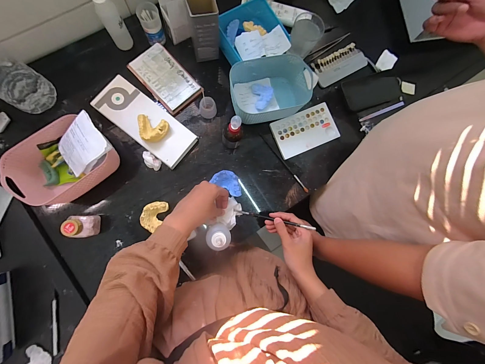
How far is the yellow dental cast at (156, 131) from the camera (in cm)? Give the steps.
Edges: (138, 128), (169, 128)
Physical span parallel to the image plane ~ 6.5 cm
Span in the image = 169 - 138 = 31 px
Focal length ~ 220 px
Depth = focal length * physical span / span in the image = 220 * 6.5 / 31 = 46.1 cm
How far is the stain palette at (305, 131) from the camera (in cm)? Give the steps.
Edges: (276, 142), (332, 118)
Physical span parallel to the image plane ~ 14.9 cm
Span in the image = sqrt((332 - 276)**2 + (142 - 118)**2) = 61 px
Depth = focal length * physical span / span in the image = 220 * 14.9 / 61 = 53.7 cm
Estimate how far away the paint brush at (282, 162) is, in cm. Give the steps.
Edges: (259, 133), (308, 192)
Physical span parallel to the image plane ~ 18.0 cm
Span in the image = sqrt((308 - 259)**2 + (192 - 133)**2) = 77 px
Depth = focal length * physical span / span in the image = 220 * 18.0 / 77 = 51.4 cm
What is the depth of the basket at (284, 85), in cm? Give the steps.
Edges: (229, 85), (314, 85)
Physical span parallel to the image plane ~ 19.1 cm
Span in the image = 314 - 229 = 85 px
Depth = focal length * physical span / span in the image = 220 * 19.1 / 85 = 49.4 cm
